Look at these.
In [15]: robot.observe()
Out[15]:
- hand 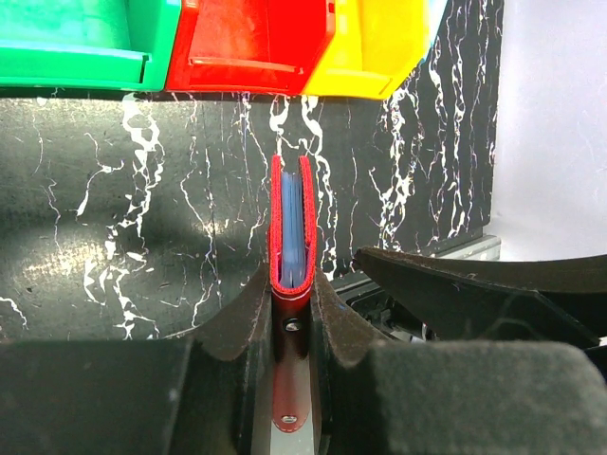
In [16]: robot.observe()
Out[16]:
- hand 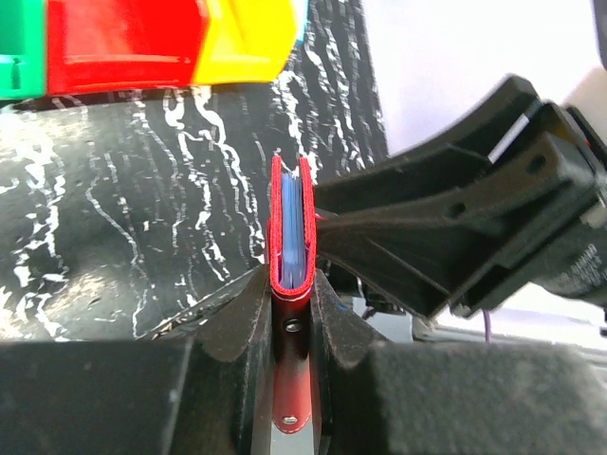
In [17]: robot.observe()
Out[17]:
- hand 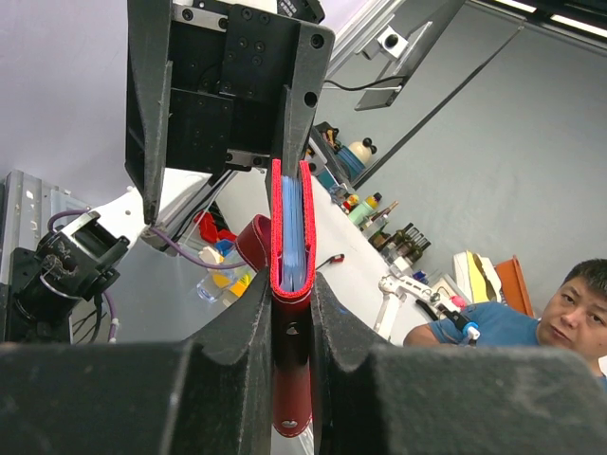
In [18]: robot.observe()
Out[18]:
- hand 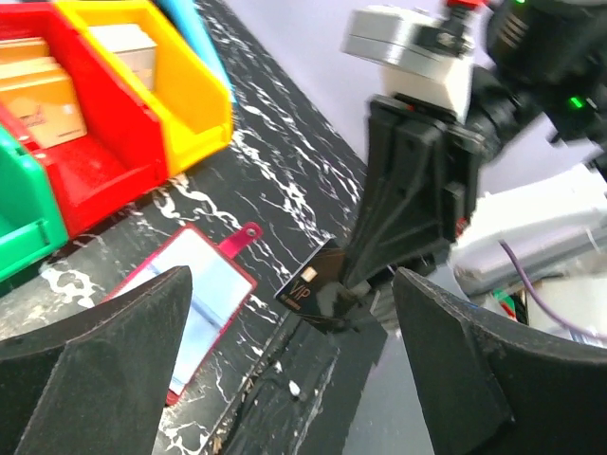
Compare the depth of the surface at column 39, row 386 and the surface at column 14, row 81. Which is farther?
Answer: surface at column 14, row 81
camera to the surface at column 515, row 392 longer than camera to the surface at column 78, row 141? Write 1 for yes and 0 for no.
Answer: 0
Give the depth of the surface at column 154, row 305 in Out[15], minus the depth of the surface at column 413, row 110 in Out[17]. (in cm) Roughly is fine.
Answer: -275
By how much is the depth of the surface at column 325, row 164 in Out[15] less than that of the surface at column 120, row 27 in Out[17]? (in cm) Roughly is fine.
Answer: 15
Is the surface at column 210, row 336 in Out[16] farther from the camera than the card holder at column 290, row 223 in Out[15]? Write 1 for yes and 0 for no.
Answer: 0
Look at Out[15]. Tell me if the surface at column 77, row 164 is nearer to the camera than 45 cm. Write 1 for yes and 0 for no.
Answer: 1
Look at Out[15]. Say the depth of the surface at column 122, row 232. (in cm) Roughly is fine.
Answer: 29
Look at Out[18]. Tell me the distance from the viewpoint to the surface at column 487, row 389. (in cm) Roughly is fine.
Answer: 8
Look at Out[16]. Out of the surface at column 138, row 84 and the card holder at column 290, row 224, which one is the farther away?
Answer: surface at column 138, row 84
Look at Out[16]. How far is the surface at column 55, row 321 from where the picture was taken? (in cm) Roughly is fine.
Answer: 27
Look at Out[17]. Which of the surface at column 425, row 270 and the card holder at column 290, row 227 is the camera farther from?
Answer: surface at column 425, row 270
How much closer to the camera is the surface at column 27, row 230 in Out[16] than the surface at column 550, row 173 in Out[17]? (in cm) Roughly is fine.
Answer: 217
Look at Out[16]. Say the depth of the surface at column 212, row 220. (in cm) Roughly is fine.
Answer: 39
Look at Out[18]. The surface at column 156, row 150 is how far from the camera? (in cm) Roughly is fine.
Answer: 36
